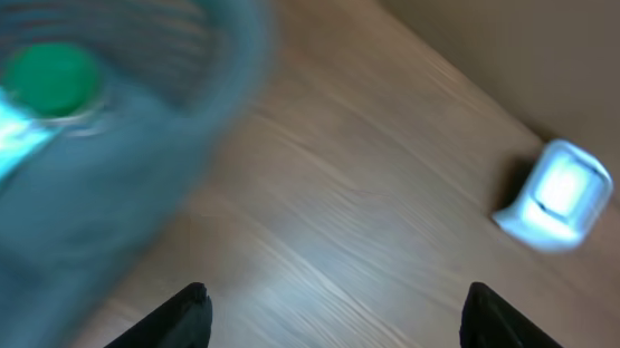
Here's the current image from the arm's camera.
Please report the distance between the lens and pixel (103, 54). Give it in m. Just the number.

0.458

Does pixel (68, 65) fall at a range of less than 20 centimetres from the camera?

no

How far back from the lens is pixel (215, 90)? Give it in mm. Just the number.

481

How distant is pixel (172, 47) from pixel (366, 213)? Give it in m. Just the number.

0.339

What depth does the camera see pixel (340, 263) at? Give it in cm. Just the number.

46.5

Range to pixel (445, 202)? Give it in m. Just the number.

0.515

